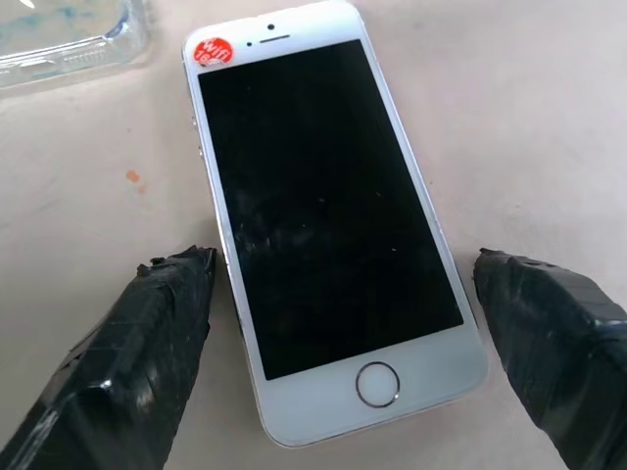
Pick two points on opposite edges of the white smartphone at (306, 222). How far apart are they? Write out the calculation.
True size ≈ 5.5 cm
Edge pixels: (221, 244), (427, 193)
Size in the image = √((427 − 221)² + (244 − 193)²) = 212 px
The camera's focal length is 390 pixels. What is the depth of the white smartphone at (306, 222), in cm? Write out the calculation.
Distance from the camera = focal length × true size ÷ size in the image = 390 × 5.5 ÷ 212 = 10.1 cm
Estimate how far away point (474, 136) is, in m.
0.12
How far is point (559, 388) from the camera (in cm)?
6.5
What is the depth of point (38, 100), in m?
0.12
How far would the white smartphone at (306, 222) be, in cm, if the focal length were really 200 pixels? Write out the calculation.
Distance from the camera = focal length × true size ÷ size in the image = 200 × 5.5 ÷ 212 = 5.2 cm
